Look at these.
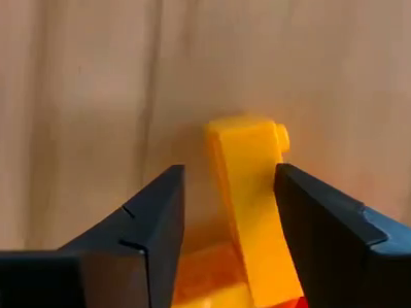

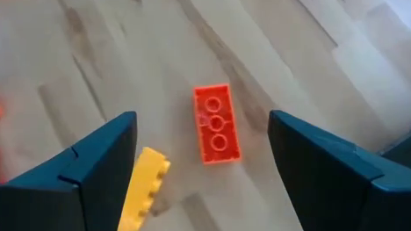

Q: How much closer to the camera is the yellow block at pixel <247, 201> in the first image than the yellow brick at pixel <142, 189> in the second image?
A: 105 millimetres
